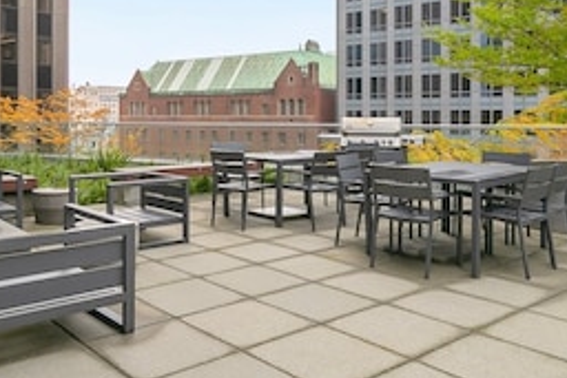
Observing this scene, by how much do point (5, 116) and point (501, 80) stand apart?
1394cm

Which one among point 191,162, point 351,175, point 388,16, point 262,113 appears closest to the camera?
point 351,175

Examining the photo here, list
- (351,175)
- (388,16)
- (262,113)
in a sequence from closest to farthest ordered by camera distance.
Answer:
1. (351,175)
2. (388,16)
3. (262,113)

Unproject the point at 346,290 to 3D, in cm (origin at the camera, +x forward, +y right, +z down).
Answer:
(550, 50, 84)

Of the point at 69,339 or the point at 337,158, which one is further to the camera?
the point at 337,158

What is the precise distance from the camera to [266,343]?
4.23m

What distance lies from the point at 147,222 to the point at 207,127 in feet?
20.0

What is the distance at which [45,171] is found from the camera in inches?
437

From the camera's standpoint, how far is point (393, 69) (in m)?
65.1

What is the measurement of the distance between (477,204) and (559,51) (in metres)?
3.17

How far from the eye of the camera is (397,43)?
65.0 meters

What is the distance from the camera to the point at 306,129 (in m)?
12.1

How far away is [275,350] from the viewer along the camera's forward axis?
4122 millimetres

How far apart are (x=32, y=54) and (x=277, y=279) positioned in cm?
3069

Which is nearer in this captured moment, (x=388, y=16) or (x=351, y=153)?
(x=351, y=153)

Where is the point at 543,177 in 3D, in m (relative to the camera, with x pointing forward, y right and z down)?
(6.36, 2.48, -0.14)

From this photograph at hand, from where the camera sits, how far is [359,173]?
8.15m

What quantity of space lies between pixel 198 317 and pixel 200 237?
2.89 metres

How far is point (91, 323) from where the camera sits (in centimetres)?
451

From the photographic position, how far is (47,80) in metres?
33.8

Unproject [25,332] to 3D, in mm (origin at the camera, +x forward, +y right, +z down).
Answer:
(4305, -1805, 987)

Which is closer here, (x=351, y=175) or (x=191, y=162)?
(x=351, y=175)

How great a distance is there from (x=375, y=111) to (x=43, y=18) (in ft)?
133
